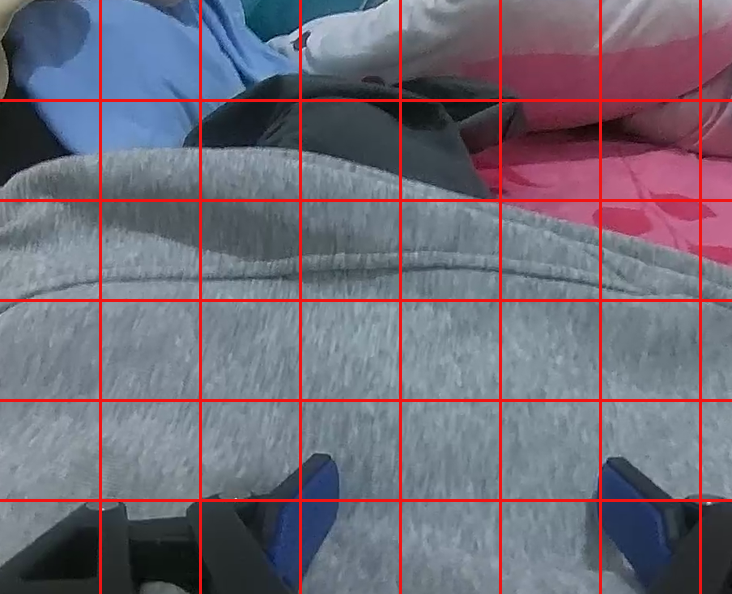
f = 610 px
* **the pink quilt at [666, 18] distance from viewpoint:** 42 centimetres
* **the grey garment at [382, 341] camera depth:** 17 centimetres
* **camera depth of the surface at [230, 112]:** 32 centimetres
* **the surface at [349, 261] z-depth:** 20 centimetres
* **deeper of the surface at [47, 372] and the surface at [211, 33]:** The surface at [211, 33]
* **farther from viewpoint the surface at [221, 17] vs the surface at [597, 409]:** The surface at [221, 17]
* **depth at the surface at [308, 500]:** 12 centimetres
